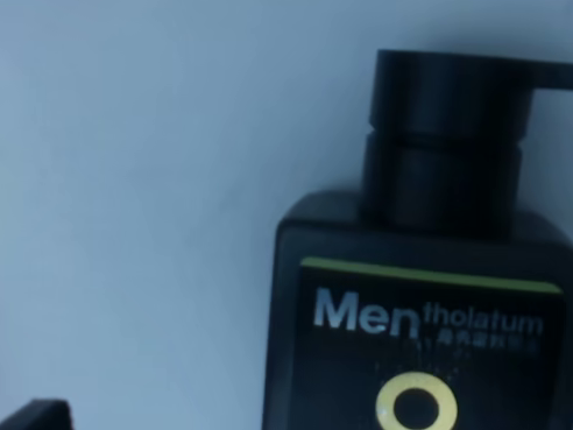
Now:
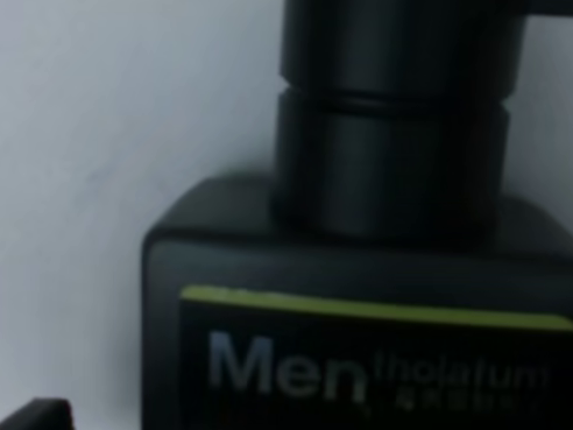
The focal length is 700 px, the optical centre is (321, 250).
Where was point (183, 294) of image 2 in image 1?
[302, 262]
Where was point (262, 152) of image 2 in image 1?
[351, 178]
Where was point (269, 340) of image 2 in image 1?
[356, 294]
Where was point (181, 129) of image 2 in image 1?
[295, 163]
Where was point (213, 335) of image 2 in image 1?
[319, 290]
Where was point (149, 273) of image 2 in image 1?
[284, 249]
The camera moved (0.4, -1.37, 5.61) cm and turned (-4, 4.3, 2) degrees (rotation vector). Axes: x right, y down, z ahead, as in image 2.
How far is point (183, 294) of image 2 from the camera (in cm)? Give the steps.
In image 1: (302, 262)
Lens distortion: small
Corrected for the turn = (302, 262) rotated by (4, -4.3, -2) degrees = (249, 215)
Disparity in y = 215 - 294 = -79 px
Pixels from centre = 215 - 250 = -35 px
Depth = (focal length * move down - pixels from centre * move ahead) / disparity = (700 * (-1.37) - (-35) * 5.61) / (-79) = (-959 - (-196.35)) / (-79) = -762.65 / (-79) = 9.7 cm
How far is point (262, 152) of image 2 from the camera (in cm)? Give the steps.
In image 1: (351, 178)
Lens distortion: small
Corrected for the turn = (351, 178) rotated by (4, -4.3, -2) degrees = (295, 128)
Disparity in x = 295 - 262 = 33 px
Pixels from centre = 295 - 321 = -26 px
Depth = (focal length * move right - pixels from centre * move ahead) / disparity = (700 * 0.4 - (-26) * 5.61) / 33 = (280 - (-145.86)) / 33 = 425.86 / 33 = 12.9 cm
